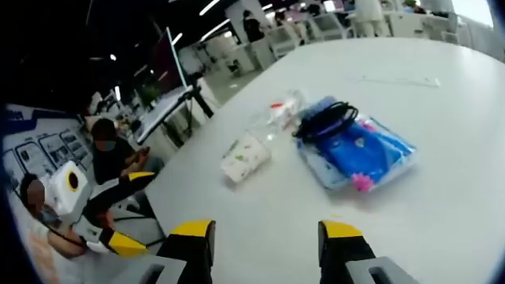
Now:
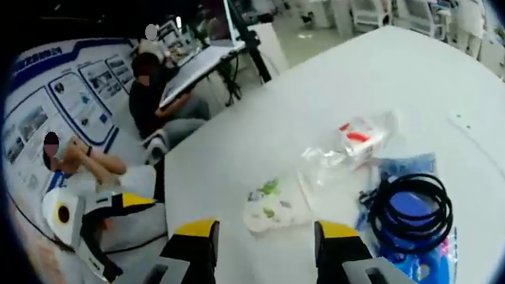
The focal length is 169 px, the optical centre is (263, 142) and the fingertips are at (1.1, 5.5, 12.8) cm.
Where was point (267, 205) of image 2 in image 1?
[237, 153]
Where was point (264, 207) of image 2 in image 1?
[235, 155]
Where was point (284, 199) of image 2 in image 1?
[246, 144]
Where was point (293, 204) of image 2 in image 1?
[250, 143]
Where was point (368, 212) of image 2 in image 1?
[301, 139]
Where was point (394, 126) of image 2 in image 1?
[301, 96]
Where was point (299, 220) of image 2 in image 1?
[260, 156]
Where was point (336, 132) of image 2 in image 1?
[266, 109]
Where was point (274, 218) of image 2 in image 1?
[243, 159]
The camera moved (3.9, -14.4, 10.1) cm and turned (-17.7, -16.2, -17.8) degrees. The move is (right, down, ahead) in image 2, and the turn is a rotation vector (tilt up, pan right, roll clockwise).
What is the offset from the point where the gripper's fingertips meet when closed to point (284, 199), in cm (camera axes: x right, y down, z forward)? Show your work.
Same point in image 1: (246, 144)
Lens distortion: small
Without the rotation = (246, 144) rotated by (17.7, 16.2, 17.8) degrees = (303, 92)
Shift in y = 92 - 199 = -107 px
Pixels from centre = 92 - 142 = -50 px
Depth = (focal length · move down - pixels from centre · move ahead) / shift = (169 · (-14.4) - (-50) · 10.1) / (-107) = (-2433.6 - (-505)) / (-107) = -1928.6 / (-107) = 18.0 cm
Right of the camera ≈ 2.3 cm
Down from the camera ≈ 6.3 cm
From the fingertips = (right, down, depth) - fingertips = (2.3, 6.3, 18.0) - (1.1, 5.5, 12.8) = (1.2, 0.8, 5.2) cm
Between the fingers? no
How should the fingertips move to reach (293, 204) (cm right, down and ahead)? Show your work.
Same point in image 1: (250, 143)
Lens distortion: small
Without the rotation = (250, 143) rotated by (17.7, 16.2, 17.8) degrees = (307, 93)
Shift in y = 93 - 204 = -111 px
Pixels from centre = 93 - 142 = -49 px
Depth = (focal length · move down - pixels from centre · move ahead) / shift = (169 · (-14.4) - (-49) · 10.1) / (-111) = (-2433.6 - (-494.9)) / (-111) = -1938.7 / (-111) = 17.5 cm
Right of the camera ≈ 3.2 cm
Down from the camera ≈ 6.8 cm
From the fingertips = (right, down, depth) - fingertips = (3.2, 6.8, 17.5) - (1.1, 5.5, 12.8) = (2.1, 1.3, 4.7) cm
Between the fingers? no
